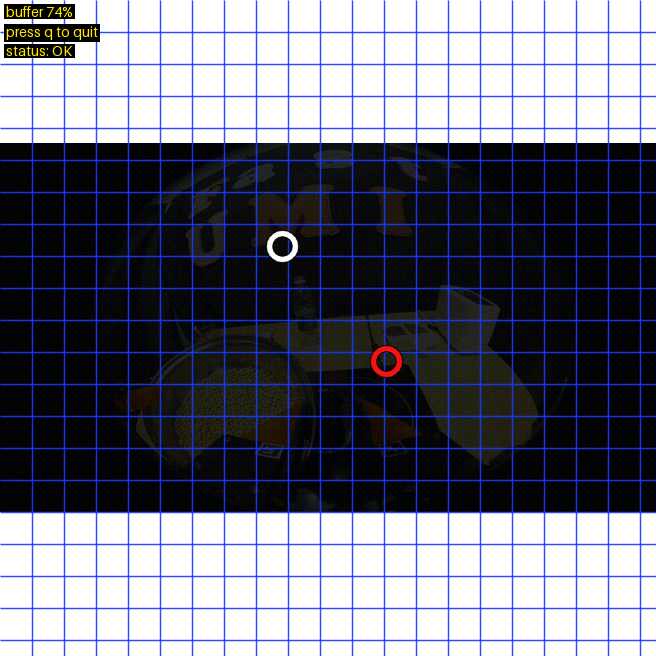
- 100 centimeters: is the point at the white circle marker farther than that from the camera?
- nope
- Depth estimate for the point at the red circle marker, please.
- 39.0 centimeters
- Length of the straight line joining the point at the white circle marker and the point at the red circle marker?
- 60.6 centimeters
